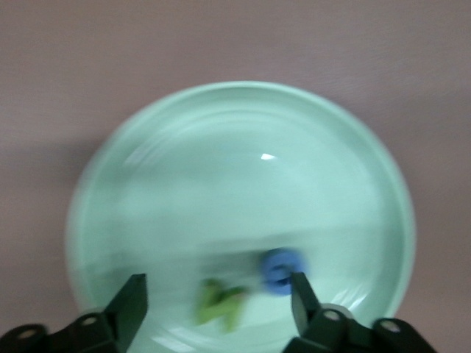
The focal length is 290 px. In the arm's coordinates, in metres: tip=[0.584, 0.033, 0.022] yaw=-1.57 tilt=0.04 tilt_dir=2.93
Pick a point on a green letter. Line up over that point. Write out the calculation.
Green letter: pixel (221, 301)
Going straight down, the gripper lands at: (221, 261)
Gap right in the picture: about 0.000 m
Gap up in the picture: about -0.028 m
Picture right, in the arm's axes = (cos(yaw), sin(yaw)) = (cos(-1.57), sin(-1.57)) = (0.001, -1.000)
Picture up, in the arm's axes = (-sin(yaw), cos(yaw)) = (1.000, 0.001)
Move = gap right * picture right + gap up * picture up = 0.000 * (0.001, -1.000) + (-0.028) * (1.000, 0.001) = (-0.028, 0.000) m
Target = tip + move = (0.584, 0.033) + (-0.028, 0.000) = (0.556, 0.033) m
Length of the move = sqrt((-0.028)^2 + 0.000^2) = 0.028 m
Lined up before the move (within 0.02 m)? 0.028 >= 0.02, so no
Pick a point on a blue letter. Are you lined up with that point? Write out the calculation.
Blue letter: pixel (279, 268)
Going straight down, the gripper lands at: (221, 261)
Gap right in the picture: about 0.039 m
Gap up in the picture: about -0.005 m
Picture right, in the arm's axes = (cos(yaw), sin(yaw)) = (cos(-1.57), sin(-1.57)) = (0.001, -1.000)
Picture up, in the arm's axes = (-sin(yaw), cos(yaw)) = (1.000, 0.001)
Move = gap right * picture right + gap up * picture up = 0.039 * (0.001, -1.000) + (-0.005) * (1.000, 0.001) = (-0.005, -0.039) m
Target = tip + move = (0.584, 0.033) + (-0.005, -0.039) = (0.579, -0.006) m
Length of the move = sqrt((-0.005)^2 + (-0.039)^2) = 0.039 m
Lined up (within 0.02 m)? 0.039 >= 0.02, so no
